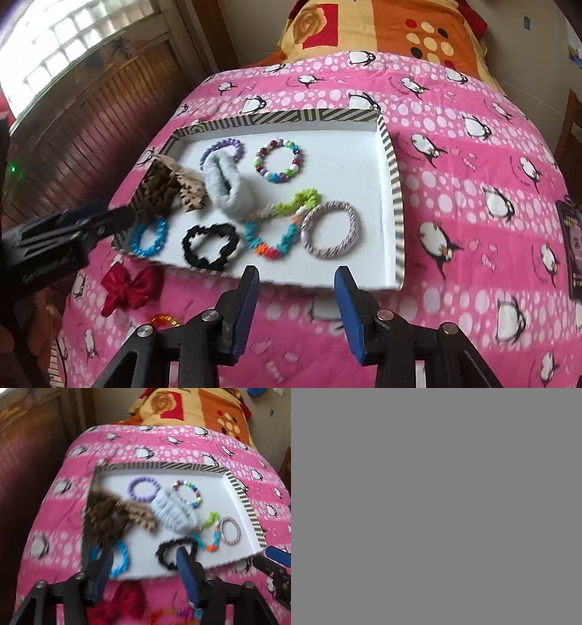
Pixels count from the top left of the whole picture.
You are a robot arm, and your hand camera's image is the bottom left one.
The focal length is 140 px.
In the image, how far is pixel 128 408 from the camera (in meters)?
0.614

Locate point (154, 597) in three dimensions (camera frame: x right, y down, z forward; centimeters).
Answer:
(1.4, 13.3, 17.6)

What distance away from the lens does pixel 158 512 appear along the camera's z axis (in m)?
0.237

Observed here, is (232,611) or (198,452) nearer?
(232,611)

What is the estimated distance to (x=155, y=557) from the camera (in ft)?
0.695

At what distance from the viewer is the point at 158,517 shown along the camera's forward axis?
23.9cm

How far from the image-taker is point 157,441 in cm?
39.6

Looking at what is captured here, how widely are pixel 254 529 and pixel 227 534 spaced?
7.1cm

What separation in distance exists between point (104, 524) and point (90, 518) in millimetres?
30

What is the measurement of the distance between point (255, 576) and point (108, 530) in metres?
0.294

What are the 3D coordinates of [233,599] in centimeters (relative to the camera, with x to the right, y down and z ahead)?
(5.4, 5.5, 5.9)

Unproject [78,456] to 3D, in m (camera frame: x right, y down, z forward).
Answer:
(-0.180, -0.137, 0.334)

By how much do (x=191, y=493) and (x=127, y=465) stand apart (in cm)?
15.2

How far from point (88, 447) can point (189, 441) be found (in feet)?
1.013

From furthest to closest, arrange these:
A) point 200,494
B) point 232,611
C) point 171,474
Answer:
point 171,474 > point 200,494 > point 232,611

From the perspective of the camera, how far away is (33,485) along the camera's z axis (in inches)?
13.77

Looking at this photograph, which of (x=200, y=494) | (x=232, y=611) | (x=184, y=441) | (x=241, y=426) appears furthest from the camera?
(x=241, y=426)

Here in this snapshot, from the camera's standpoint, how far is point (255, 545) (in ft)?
0.721

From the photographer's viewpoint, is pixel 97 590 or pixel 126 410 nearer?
pixel 97 590

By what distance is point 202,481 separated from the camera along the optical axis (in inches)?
12.78

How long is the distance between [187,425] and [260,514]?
1.217 feet

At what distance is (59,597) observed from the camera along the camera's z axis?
2.27 inches

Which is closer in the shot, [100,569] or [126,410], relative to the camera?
[100,569]
